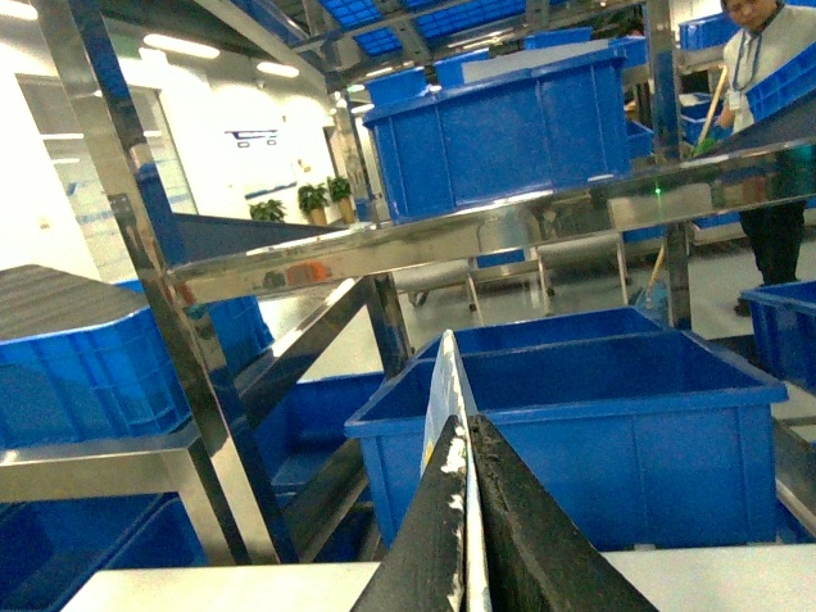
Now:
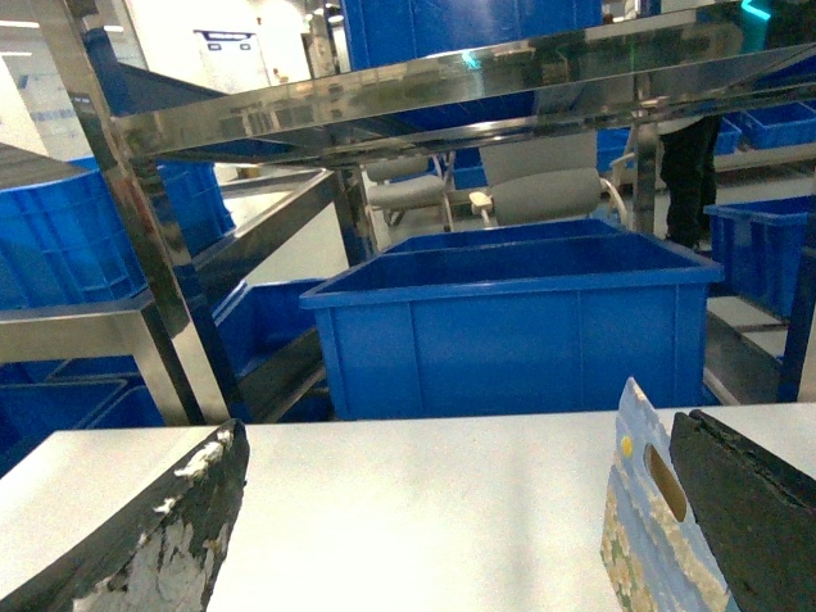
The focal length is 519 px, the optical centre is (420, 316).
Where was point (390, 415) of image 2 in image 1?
hidden
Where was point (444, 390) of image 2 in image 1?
hidden
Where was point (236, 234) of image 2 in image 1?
[275, 351]
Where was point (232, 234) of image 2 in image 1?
[271, 350]
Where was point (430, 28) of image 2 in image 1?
[462, 154]
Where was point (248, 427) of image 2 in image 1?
[296, 571]
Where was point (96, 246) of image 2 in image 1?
[144, 381]
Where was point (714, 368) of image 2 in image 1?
[783, 477]
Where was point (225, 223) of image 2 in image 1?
[264, 338]
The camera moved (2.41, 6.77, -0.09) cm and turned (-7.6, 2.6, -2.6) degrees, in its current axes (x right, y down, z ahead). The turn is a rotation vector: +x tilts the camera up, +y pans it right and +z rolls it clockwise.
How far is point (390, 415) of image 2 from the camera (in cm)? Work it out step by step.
Same point in image 1: hidden, so can't triangulate
Depth ≈ 65.7 cm
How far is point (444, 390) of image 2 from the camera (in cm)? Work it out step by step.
Same point in image 1: hidden, so can't triangulate
Depth ≈ 63.3 cm
